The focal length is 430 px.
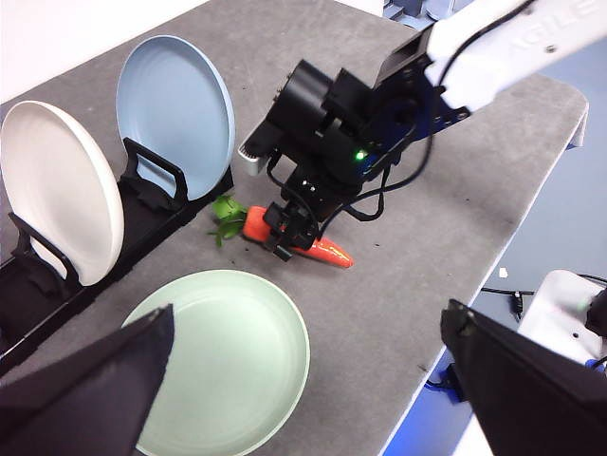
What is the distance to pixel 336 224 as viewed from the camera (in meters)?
0.57

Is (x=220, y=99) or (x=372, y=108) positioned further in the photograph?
(x=220, y=99)

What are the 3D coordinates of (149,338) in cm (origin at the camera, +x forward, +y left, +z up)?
(11.1, 4.1, -2.8)

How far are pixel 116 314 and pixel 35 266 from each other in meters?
0.11

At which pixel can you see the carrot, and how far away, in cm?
(327,252), 51.3 cm

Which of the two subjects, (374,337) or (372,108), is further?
(374,337)

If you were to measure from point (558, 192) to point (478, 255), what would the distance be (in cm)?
134.1

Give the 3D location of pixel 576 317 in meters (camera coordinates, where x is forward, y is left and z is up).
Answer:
(0.482, -0.295, -0.099)

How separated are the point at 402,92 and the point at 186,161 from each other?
0.33 m

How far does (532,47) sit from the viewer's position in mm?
291

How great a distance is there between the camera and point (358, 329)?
479 millimetres

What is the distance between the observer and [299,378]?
0.43 meters

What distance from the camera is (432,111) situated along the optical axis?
0.33m

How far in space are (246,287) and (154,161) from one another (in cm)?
20.5

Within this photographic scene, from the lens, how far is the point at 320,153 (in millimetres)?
375

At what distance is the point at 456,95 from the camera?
1.059 feet

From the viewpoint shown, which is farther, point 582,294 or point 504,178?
point 504,178

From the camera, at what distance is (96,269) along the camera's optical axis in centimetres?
46.8
